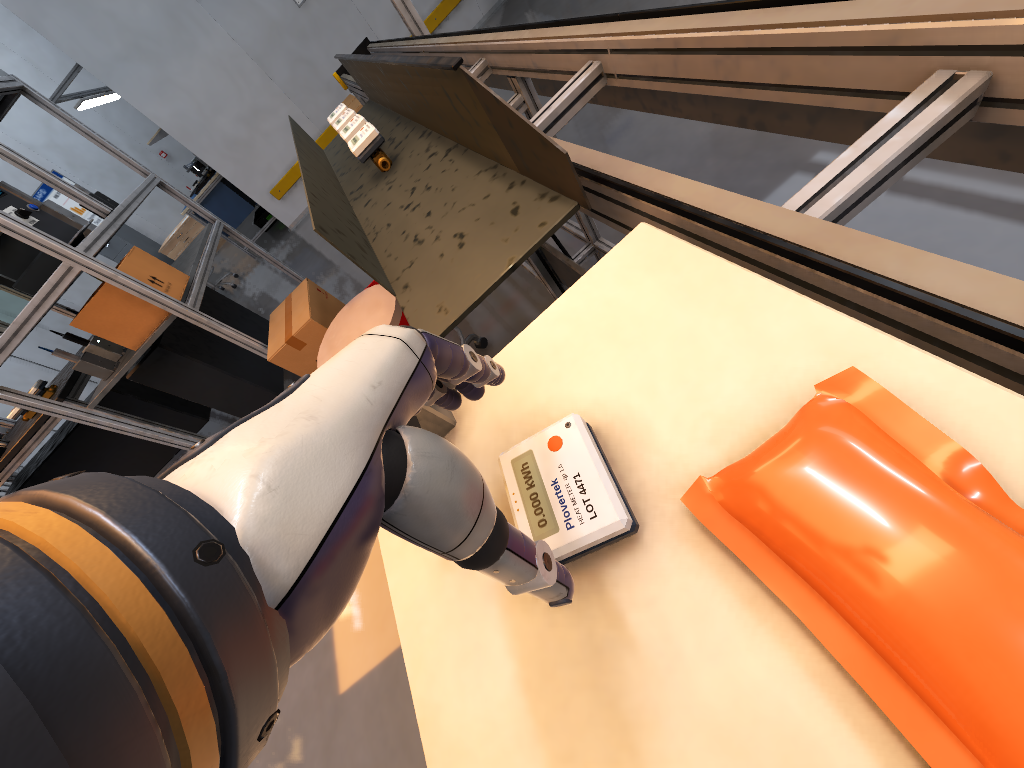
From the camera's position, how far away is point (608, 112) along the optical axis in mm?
2046

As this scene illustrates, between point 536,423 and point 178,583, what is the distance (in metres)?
0.271

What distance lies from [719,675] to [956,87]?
501 millimetres

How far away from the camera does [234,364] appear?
206.2cm

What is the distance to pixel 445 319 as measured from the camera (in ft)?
1.486

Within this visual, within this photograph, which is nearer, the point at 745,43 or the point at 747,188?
the point at 745,43

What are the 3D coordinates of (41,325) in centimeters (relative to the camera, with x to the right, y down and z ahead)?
(-927.6, -115.3, 710.9)

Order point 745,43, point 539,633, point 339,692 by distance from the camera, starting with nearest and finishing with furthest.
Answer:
1. point 539,633
2. point 745,43
3. point 339,692

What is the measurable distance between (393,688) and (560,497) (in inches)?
55.29

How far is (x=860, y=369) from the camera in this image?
21.1 centimetres

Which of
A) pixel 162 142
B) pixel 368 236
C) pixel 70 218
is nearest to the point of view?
pixel 368 236

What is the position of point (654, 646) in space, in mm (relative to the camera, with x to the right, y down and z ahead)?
(80, 148, 204)

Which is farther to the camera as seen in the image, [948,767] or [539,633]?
[539,633]

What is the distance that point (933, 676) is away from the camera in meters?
0.138

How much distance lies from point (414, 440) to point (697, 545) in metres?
0.196

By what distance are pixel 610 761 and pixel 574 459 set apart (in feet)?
0.521

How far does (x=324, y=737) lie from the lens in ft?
4.088

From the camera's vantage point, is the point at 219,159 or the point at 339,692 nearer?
the point at 339,692

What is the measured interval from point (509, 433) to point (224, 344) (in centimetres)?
247.5

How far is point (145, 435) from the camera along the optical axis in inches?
66.41

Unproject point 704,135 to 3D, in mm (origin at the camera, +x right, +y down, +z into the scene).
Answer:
(840, -1085, 1574)

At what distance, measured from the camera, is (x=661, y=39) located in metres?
0.525

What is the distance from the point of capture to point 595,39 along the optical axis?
24.82 inches
